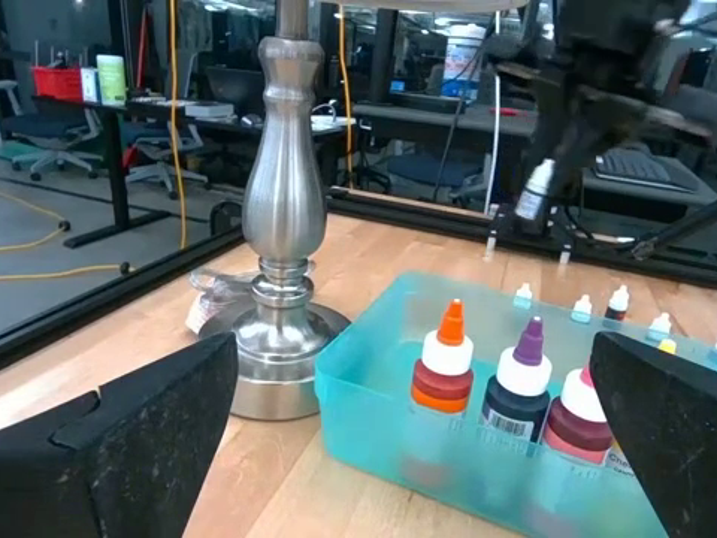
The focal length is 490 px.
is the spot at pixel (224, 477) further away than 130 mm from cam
Yes
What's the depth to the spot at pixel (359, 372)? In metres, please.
Approximately 0.374 m
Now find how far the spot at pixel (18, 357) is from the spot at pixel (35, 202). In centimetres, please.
Approximately 321.4 cm
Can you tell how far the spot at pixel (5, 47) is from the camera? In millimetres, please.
Approximately 3478 mm
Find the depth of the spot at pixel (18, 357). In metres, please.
Approximately 0.380 m
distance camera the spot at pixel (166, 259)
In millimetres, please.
Approximately 542 mm
